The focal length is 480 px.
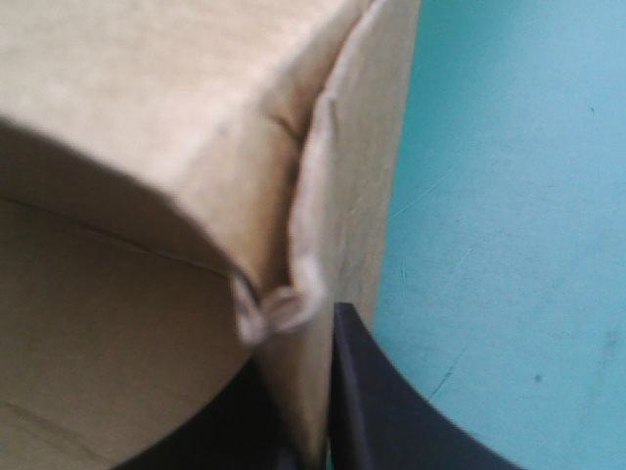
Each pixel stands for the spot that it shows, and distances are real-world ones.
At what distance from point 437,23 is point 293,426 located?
337 millimetres

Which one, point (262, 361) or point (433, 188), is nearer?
point (262, 361)

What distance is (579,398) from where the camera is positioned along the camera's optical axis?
0.652 ft

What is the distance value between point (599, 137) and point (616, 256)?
76mm

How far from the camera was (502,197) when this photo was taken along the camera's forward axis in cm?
25.7

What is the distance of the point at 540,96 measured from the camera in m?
0.294

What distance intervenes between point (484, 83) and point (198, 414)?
28.8cm

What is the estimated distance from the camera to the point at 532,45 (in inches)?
12.65

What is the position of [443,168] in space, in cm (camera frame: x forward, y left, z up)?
(27.3, -7.4, 2.4)

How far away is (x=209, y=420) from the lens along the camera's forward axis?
7.1cm

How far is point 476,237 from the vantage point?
0.805 ft

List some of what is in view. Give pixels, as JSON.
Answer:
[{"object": "box", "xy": [147, 118]}]

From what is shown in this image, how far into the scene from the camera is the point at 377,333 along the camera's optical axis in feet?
0.746

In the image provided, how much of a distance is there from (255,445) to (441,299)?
0.592ft

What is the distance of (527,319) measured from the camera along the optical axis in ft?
0.719

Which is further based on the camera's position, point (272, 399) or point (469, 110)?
point (469, 110)

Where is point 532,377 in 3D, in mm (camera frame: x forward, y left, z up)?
(206, -93, -70)
